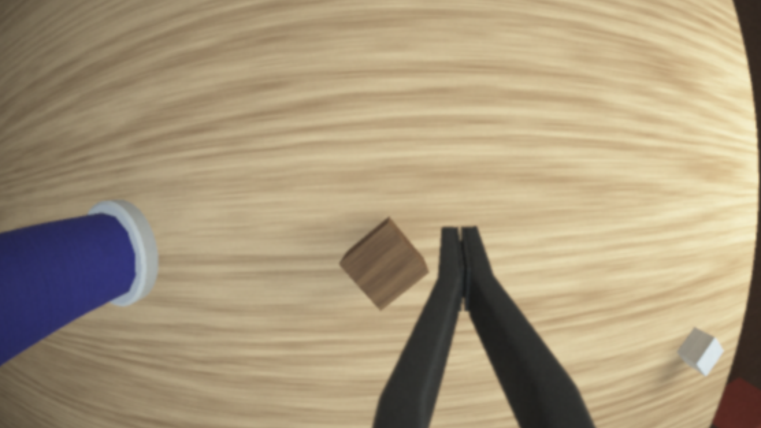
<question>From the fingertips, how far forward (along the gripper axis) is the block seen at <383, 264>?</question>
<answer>Around 4.9 centimeters to go.</answer>
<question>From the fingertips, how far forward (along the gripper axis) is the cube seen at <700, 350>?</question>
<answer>Around 4.3 centimeters to go.</answer>
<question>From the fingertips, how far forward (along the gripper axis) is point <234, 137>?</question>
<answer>Around 10.8 centimeters to go.</answer>
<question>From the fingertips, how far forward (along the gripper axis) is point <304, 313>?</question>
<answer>Around 6.0 centimeters to go.</answer>
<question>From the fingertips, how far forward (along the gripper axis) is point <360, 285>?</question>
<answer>Around 4.3 centimeters to go.</answer>
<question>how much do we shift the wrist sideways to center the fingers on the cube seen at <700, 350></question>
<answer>From here, 26.2 centimeters right.</answer>
